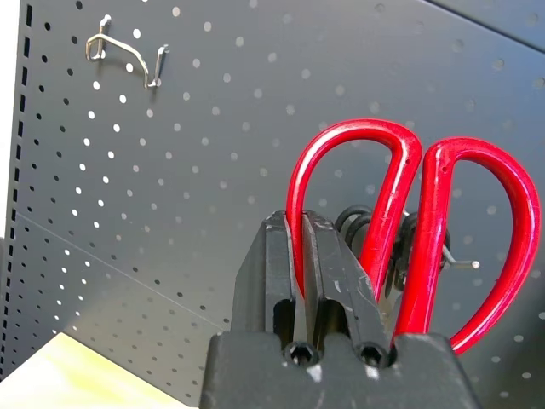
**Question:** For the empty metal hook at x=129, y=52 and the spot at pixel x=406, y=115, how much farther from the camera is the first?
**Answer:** 3.1 cm more distance.

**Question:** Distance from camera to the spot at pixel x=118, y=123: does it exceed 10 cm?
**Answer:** Yes

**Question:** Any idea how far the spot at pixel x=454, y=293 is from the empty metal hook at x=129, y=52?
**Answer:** approx 28.7 cm

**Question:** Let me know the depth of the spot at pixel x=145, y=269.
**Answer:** About 30.5 cm from the camera.

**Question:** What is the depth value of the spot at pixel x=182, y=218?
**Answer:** Estimated at 27.4 cm.

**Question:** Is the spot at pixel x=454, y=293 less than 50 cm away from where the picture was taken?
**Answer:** Yes

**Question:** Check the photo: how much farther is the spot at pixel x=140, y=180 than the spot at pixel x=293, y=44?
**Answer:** Something like 6.6 cm.

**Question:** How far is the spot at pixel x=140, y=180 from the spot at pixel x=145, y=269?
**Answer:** Straight line: 8.6 cm.

